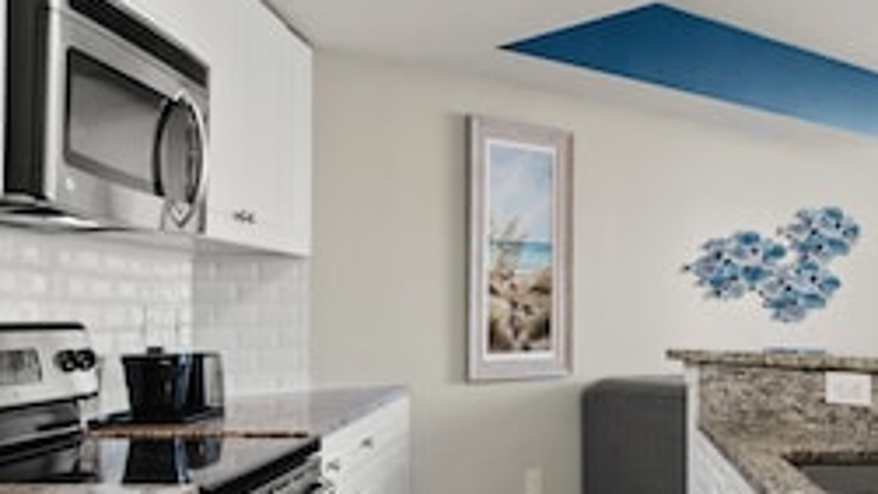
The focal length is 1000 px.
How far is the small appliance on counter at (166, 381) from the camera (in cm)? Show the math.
Opposite edges: (123, 385), (224, 385)
Real size ≈ 26.5 cm
Size in pixels = 224 - 123 = 101 px
Depth = focal length · real size / size in pixels = 1000 · 26.5 / 101 = 262.4 cm
